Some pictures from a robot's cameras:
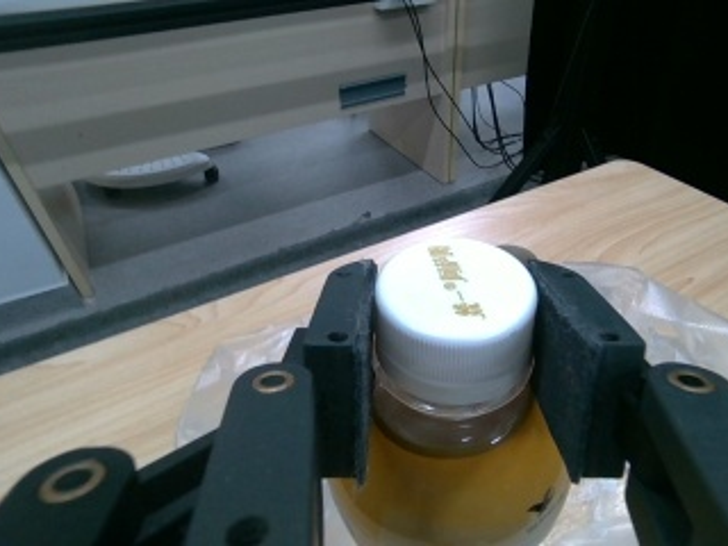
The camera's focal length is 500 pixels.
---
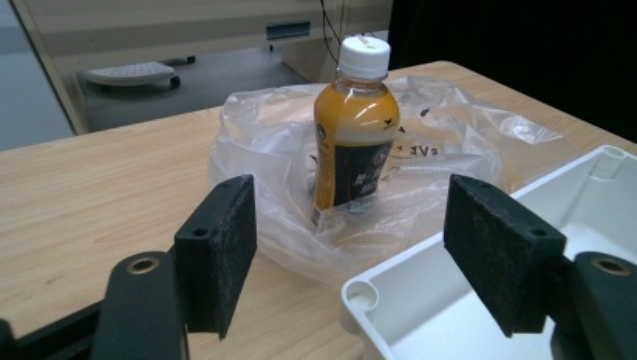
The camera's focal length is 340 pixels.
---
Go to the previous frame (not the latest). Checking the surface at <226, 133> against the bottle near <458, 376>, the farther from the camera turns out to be the surface at <226, 133>.
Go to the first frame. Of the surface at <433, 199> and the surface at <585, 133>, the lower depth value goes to the surface at <585, 133>.
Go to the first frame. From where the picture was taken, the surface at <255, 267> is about 4.7 ft away.
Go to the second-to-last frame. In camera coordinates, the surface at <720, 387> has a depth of 0.2 ft.
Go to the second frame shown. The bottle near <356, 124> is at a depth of 0.7 ft.
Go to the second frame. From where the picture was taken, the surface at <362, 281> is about 0.6 ft away.
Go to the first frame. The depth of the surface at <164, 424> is 1.0 ft.
